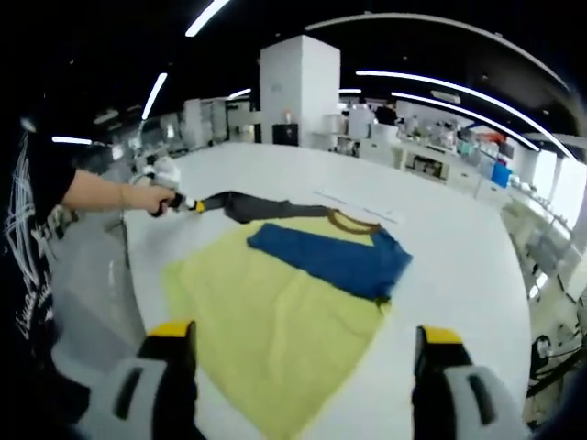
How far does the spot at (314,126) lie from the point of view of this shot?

2717 millimeters.

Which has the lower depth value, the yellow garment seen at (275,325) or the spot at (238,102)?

The yellow garment seen at (275,325).

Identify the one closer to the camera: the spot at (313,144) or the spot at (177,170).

The spot at (177,170).

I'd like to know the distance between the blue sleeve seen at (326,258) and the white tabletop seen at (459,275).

297 millimeters.

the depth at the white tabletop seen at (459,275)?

304 millimeters.

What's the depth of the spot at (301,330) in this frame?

237 millimeters.

